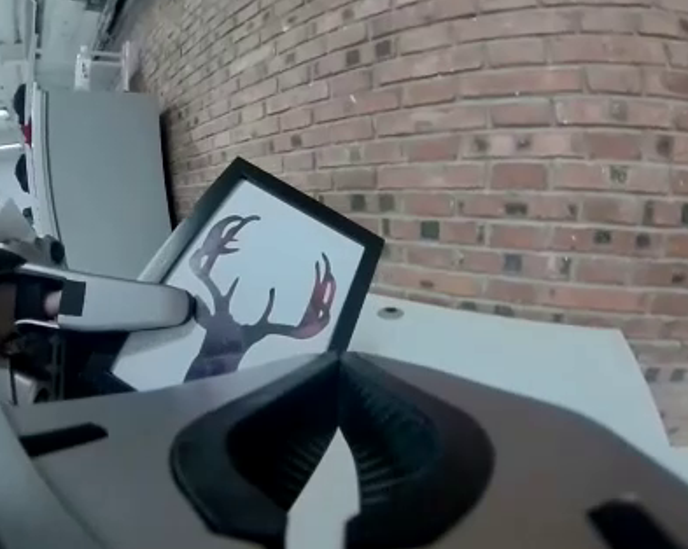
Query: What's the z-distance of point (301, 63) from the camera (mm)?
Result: Estimated at 553 mm.
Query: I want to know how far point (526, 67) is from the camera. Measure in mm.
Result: Close to 326 mm.
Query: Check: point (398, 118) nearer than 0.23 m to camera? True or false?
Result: False.
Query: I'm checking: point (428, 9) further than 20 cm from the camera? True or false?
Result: True.
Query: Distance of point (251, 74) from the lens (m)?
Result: Roughly 0.648 m.
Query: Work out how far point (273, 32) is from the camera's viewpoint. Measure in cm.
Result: Close to 55.2 cm.
